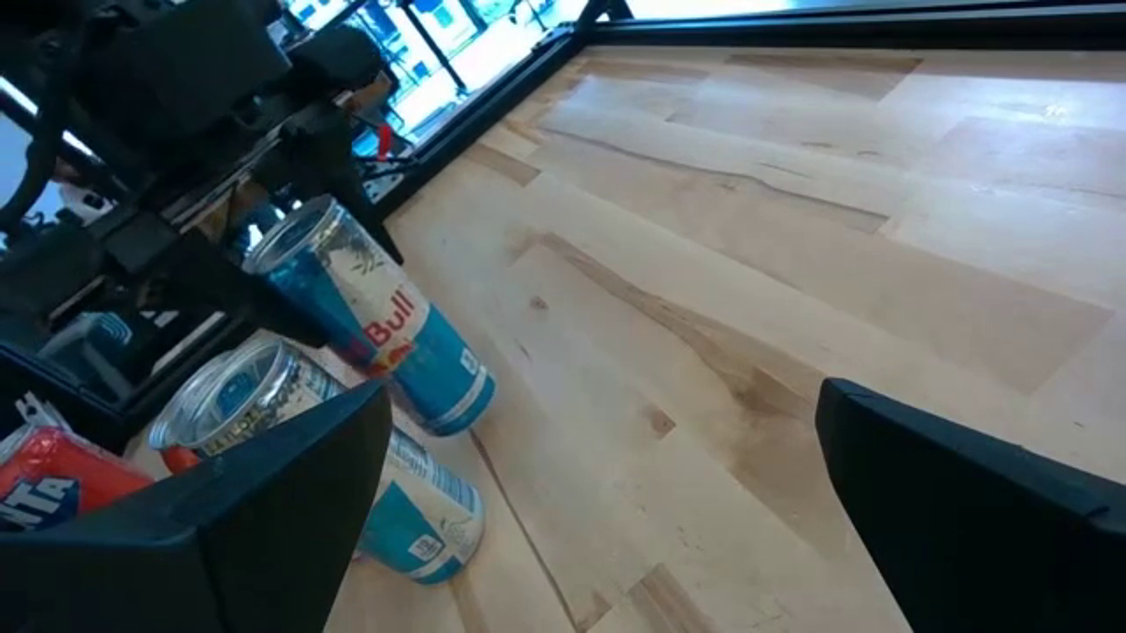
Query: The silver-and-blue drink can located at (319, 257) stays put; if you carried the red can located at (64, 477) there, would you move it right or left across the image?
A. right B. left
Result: A
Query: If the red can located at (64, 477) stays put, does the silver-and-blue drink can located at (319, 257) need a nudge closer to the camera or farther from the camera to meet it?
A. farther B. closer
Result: A
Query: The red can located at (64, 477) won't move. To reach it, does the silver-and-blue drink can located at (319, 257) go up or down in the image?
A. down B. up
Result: A
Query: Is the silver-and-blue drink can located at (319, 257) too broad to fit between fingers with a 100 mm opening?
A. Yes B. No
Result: B
